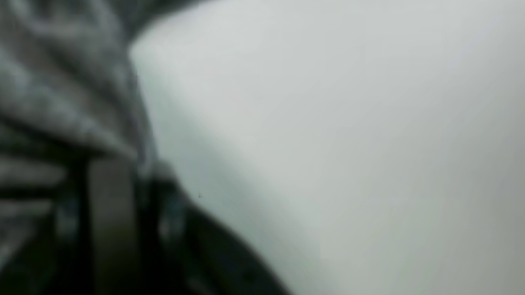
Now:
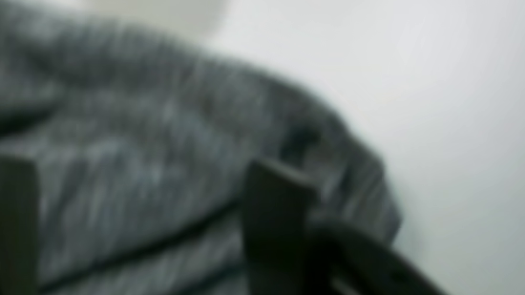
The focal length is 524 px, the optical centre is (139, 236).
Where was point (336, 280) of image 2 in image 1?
on the gripper
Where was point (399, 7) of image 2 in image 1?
out of view
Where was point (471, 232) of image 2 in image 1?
out of view
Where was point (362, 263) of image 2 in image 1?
on the gripper
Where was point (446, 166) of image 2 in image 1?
out of view
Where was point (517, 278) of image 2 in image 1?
out of view
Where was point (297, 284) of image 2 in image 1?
on the gripper
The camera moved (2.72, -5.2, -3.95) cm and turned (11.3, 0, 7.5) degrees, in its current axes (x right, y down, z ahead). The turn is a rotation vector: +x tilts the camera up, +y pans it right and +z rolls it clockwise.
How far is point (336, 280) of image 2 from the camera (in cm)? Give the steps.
Same point in image 1: it moves with the camera, so can't triangulate
Depth by eye ≈ 8.0 cm
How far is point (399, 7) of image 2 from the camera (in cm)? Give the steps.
Same point in image 1: out of view, so can't triangulate
Depth by eye ≈ 25.8 cm
